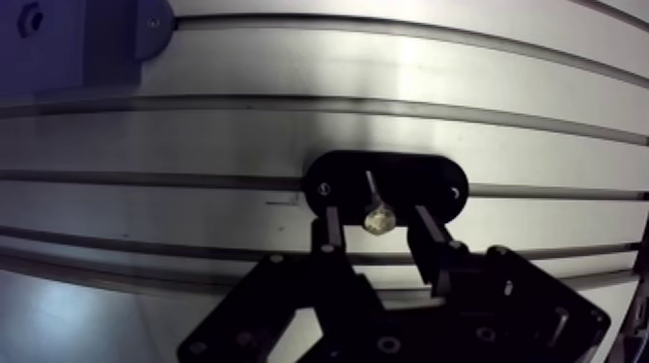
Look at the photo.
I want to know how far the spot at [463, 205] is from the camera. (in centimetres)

Around 22.1 centimetres.

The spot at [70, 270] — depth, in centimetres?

Around 24.3 centimetres.

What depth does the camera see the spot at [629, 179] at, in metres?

Around 0.230 metres.

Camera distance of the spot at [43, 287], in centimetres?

Around 23.6 centimetres.

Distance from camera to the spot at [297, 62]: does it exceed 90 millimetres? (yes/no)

Yes.

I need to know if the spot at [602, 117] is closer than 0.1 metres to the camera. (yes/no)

No.

